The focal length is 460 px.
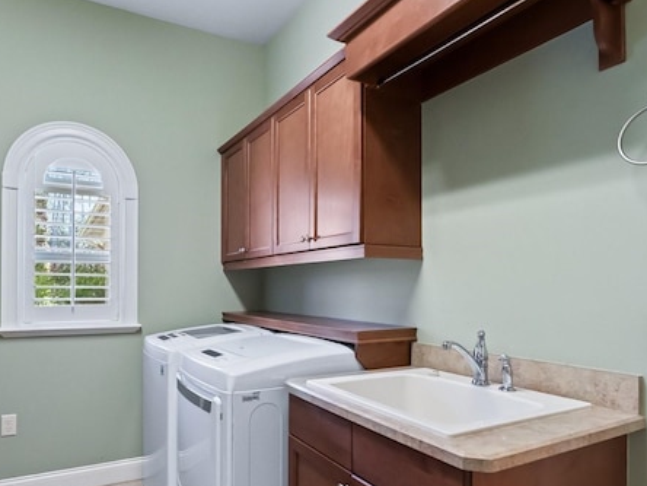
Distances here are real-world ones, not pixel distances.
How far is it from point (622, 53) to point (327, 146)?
107 centimetres

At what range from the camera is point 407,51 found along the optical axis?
170 cm

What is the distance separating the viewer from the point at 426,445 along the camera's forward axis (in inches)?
41.3

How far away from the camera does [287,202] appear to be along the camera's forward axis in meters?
2.39

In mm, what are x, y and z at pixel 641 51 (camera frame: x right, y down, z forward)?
(837, -501, 1351)

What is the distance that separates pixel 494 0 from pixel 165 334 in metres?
2.20

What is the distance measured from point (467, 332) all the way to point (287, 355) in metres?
0.69

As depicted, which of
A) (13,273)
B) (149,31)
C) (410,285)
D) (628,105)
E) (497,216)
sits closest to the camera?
(628,105)

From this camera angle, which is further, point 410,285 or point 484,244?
point 410,285

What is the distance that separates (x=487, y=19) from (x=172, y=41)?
232cm

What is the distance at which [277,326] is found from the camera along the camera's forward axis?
2.50 meters

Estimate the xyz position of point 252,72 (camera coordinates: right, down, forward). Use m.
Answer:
(-0.53, -1.24, 3.45)

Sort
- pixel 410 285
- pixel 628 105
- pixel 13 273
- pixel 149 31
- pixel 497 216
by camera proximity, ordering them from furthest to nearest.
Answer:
pixel 149 31 → pixel 13 273 → pixel 410 285 → pixel 497 216 → pixel 628 105

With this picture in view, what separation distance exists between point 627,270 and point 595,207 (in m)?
0.20

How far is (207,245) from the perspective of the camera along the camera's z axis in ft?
10.3

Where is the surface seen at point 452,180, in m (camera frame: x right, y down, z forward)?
(0.50, -0.24, 1.89)

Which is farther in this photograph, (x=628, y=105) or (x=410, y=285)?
(x=410, y=285)

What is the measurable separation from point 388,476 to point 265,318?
1.56m

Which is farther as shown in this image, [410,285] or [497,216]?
[410,285]

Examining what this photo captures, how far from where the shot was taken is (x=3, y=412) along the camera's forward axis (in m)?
2.42

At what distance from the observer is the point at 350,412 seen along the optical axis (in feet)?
4.26

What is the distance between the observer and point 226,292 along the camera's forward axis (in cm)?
322

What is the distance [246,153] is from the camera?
9.37 ft
